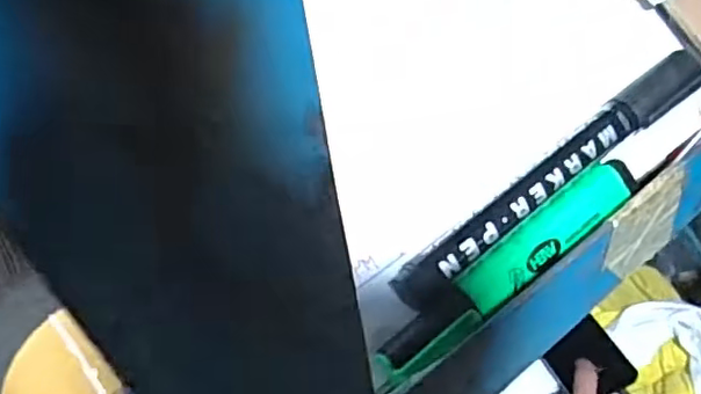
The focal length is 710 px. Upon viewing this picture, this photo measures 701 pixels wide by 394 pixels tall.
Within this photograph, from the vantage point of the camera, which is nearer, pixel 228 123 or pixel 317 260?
pixel 228 123

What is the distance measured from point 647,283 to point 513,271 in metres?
0.673

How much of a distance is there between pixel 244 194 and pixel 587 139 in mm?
173

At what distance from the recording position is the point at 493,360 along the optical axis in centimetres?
22.5

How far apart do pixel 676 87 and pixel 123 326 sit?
0.734 ft

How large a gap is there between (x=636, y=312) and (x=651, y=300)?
2.2 centimetres

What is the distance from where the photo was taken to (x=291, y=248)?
0.116 meters

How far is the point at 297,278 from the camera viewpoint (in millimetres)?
122

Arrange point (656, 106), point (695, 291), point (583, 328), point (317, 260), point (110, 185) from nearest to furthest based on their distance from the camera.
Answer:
1. point (110, 185)
2. point (317, 260)
3. point (656, 106)
4. point (583, 328)
5. point (695, 291)

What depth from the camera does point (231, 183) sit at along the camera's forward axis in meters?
0.100

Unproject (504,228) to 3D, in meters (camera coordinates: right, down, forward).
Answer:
(0.051, 0.011, 0.231)

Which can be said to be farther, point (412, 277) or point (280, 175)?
point (412, 277)

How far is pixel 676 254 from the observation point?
1.400 meters

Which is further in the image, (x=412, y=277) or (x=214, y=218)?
(x=412, y=277)

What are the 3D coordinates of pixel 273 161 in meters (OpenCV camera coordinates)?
(-0.011, -0.005, 0.102)

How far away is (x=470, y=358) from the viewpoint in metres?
0.214

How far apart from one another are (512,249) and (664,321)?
2.091ft

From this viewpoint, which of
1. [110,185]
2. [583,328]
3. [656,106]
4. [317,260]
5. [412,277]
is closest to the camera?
[110,185]

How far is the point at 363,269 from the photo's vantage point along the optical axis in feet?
0.762

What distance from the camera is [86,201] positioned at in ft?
0.280

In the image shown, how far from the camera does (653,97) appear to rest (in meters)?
0.254

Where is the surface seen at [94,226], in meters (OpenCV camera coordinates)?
(-0.031, 0.004, 0.089)
